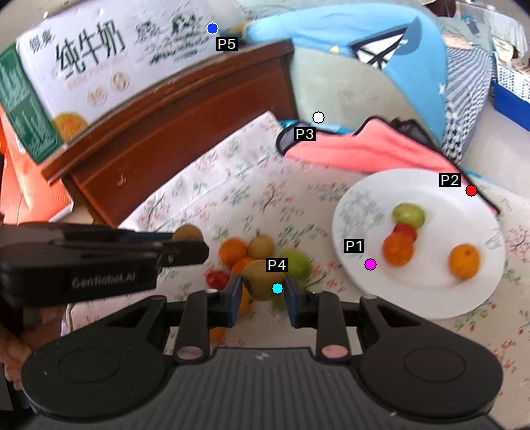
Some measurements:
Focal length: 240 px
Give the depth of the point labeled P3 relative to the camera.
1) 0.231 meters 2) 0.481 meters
2) 0.481 meters
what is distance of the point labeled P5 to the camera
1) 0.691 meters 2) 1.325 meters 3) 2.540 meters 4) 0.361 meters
4) 0.361 meters
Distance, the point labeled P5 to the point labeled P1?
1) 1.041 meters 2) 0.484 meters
2) 0.484 meters
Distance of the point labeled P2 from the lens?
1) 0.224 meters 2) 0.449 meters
1) 0.224 meters
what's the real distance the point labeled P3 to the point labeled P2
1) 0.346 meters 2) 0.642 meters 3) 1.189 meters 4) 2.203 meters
1) 0.346 meters
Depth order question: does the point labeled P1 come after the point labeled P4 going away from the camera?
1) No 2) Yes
2) Yes
